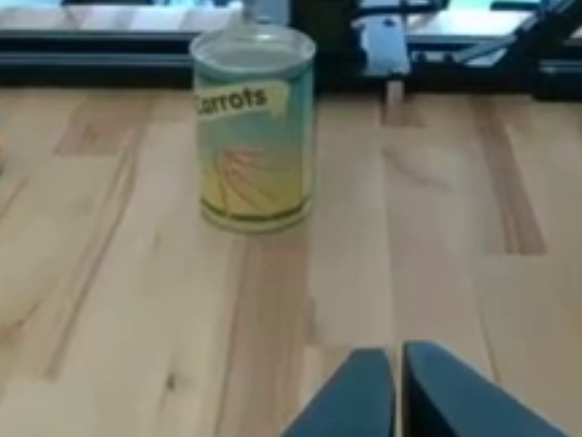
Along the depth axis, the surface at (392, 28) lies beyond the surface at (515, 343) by 0.274 meters.
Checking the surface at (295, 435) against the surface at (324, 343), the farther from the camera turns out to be the surface at (324, 343).
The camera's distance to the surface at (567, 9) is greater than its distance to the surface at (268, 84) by 0.173 meters.
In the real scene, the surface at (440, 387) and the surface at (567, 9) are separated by 0.592 meters, point to point.
